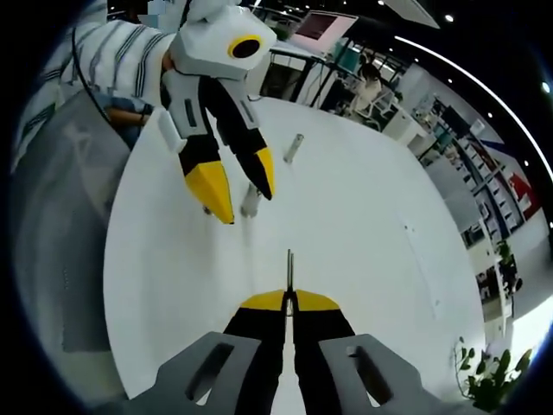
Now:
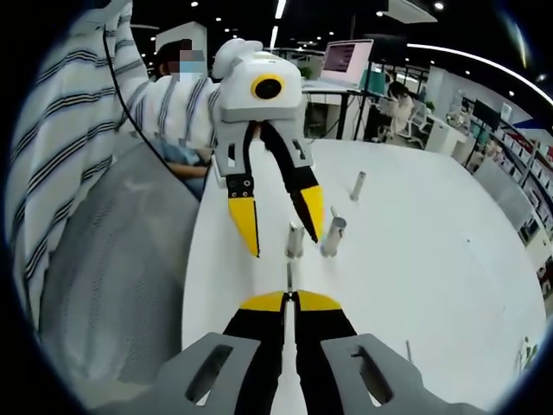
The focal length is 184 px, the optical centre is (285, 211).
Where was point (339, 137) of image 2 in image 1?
[292, 99]
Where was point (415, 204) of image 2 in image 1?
[353, 178]
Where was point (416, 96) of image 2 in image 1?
[388, 84]
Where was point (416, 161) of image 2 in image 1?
[368, 140]
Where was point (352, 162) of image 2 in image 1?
[295, 124]
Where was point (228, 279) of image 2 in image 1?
[145, 231]
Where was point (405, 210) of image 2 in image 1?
[341, 181]
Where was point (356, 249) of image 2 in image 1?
[279, 211]
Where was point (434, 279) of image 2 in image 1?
[361, 257]
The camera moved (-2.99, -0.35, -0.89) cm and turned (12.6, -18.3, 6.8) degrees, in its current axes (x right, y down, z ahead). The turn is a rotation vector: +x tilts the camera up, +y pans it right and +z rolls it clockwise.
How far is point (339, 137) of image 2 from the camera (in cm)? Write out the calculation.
In image 1: (292, 99)
Lens distortion: too large to triangulate
Depth ≈ 88.6 cm
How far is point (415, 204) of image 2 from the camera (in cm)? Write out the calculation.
In image 1: (353, 178)
Lens distortion: too large to triangulate
Depth ≈ 35.6 cm
